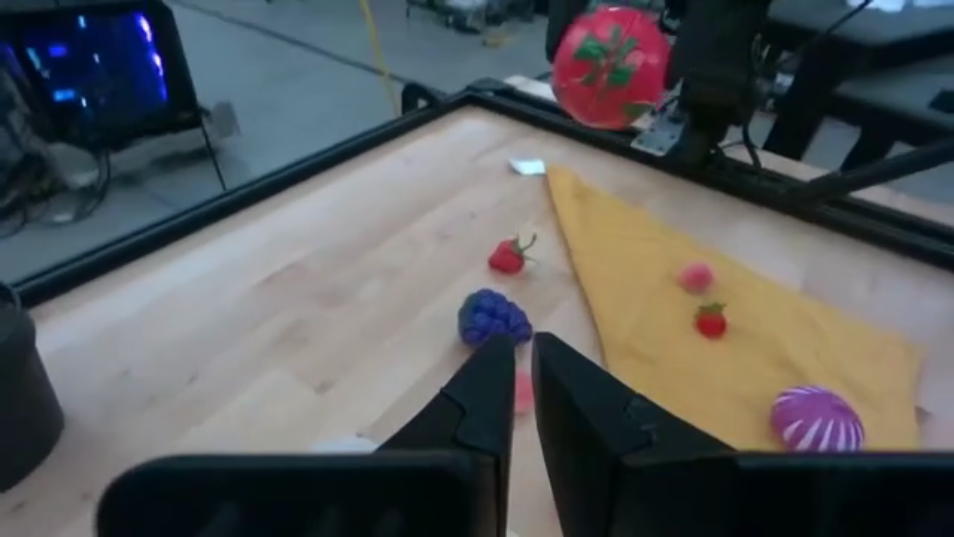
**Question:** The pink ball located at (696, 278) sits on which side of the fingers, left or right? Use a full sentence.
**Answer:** Relative to the gripper, the pink ball located at (696, 278) is on the right.

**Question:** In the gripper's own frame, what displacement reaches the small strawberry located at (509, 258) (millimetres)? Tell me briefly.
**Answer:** You'd move 16 millimetres right, 94 millimetres down and 353 millimetres forward.

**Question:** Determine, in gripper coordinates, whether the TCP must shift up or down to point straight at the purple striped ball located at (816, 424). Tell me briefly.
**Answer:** You'd move down.

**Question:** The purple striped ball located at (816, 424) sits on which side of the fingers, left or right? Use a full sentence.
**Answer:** Relative to the gripper, the purple striped ball located at (816, 424) is on the right.

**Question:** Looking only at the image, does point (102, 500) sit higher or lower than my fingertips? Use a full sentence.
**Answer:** Point (102, 500) is lower in the image.

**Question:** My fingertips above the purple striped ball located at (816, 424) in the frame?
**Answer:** Yes.

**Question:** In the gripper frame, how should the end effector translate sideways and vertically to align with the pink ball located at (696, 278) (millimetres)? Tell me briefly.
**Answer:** It's 198 millimetres right and 109 millimetres down.

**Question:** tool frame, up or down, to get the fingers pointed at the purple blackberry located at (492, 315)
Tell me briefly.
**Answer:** Go down.

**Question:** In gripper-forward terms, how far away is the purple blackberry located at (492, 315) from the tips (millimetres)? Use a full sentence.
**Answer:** For the fingertips to be even with the purple blackberry located at (492, 315), the arm must advance 248 millimetres.

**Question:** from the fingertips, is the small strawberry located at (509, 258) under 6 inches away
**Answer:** No

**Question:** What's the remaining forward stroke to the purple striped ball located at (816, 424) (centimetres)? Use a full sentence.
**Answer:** Depth-wise, along the approach, the purple striped ball located at (816, 424) lies in front of the fingers by 17.5 centimetres.

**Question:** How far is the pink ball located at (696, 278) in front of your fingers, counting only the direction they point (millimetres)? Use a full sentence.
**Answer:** The approach depth from the fingertips to the pink ball located at (696, 278) is about 341 millimetres.

